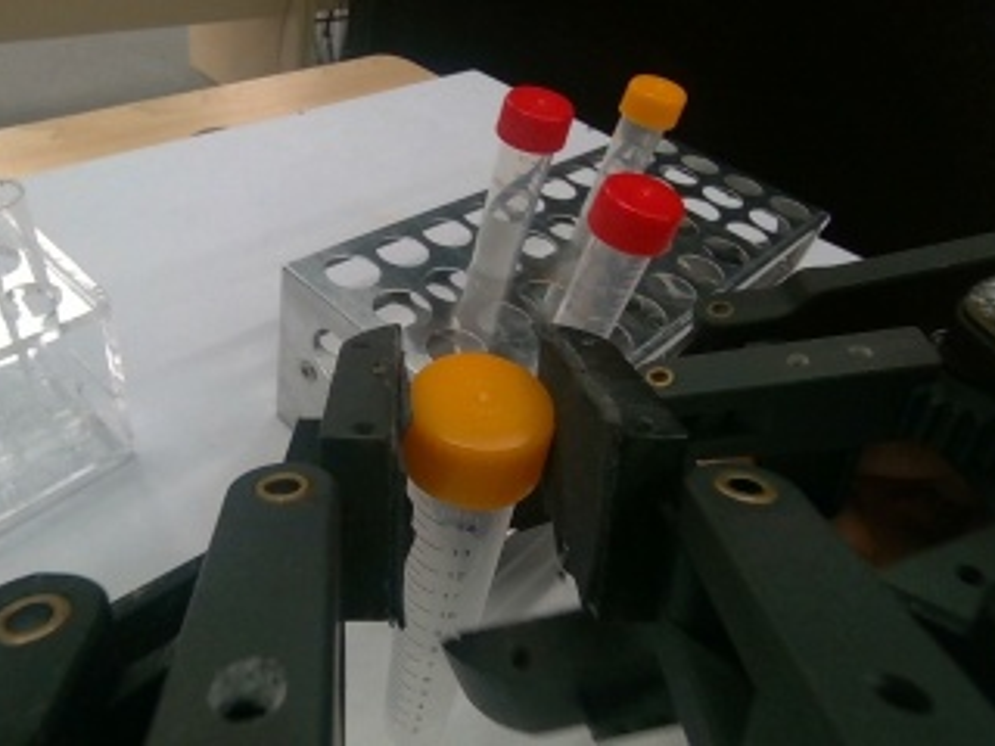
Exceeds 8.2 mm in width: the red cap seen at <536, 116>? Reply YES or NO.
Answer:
YES
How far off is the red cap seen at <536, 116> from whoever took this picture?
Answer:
Depth: 7.5 in.
